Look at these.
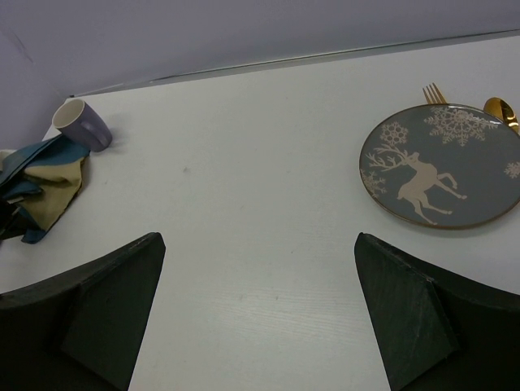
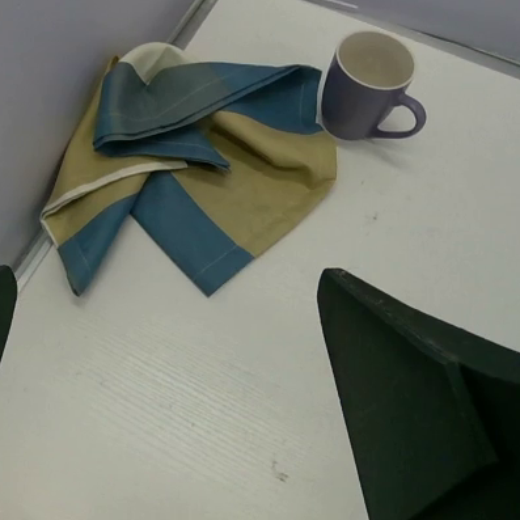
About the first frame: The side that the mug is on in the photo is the left.
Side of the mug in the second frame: right.
